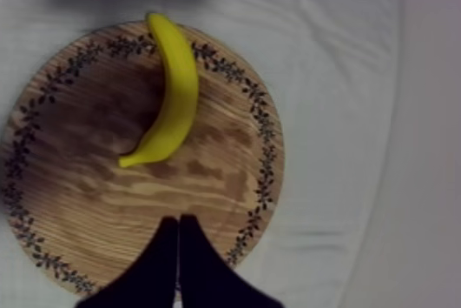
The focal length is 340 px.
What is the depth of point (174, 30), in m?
0.291
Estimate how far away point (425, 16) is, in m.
0.402
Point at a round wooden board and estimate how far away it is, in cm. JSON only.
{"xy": [88, 207], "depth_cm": 32.6}
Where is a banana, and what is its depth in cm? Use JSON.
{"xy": [162, 138], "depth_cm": 31.2}
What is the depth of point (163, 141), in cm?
31.2
